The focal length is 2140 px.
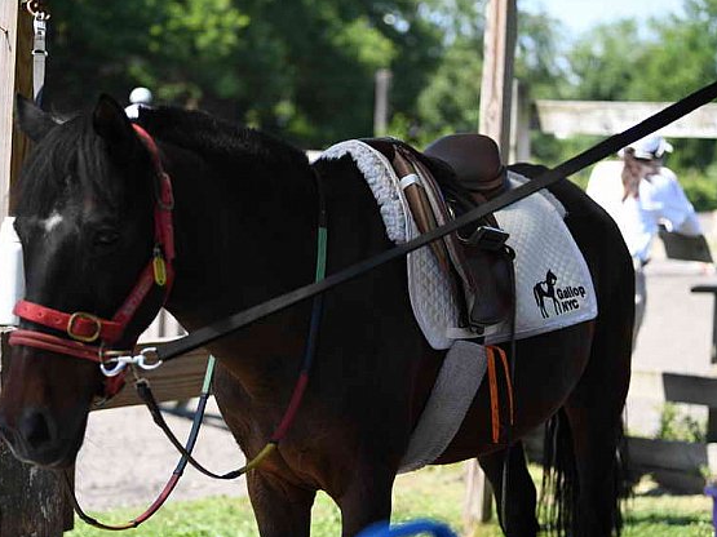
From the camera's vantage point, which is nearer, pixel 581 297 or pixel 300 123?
pixel 581 297

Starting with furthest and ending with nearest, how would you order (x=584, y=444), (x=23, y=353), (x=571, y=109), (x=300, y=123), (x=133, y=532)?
(x=300, y=123) > (x=571, y=109) > (x=133, y=532) > (x=584, y=444) > (x=23, y=353)

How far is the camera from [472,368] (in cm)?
638

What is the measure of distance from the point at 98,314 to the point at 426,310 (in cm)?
156

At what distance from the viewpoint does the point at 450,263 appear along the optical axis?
6.39 m

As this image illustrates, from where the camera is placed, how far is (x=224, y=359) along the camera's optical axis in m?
5.56

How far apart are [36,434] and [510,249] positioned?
264 centimetres

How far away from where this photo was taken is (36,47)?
6644 mm

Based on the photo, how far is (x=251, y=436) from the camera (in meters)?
5.93

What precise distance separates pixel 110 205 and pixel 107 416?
11715 millimetres

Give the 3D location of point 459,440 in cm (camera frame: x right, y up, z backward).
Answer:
(32, -54, -675)

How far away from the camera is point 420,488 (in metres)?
12.7

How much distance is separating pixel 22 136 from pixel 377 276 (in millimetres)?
1757

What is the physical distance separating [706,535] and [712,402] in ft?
5.88

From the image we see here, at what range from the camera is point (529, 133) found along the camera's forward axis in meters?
12.9

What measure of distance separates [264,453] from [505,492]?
302cm

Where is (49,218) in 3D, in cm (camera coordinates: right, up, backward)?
(-67, 11, -464)

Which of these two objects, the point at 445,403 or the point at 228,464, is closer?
the point at 445,403

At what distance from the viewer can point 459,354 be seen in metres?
6.31

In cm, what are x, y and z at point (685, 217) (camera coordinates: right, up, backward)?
(199, 31, -1301)

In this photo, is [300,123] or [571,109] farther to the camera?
[300,123]

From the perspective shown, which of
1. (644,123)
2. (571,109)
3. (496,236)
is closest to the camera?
(644,123)

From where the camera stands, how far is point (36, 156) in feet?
15.8
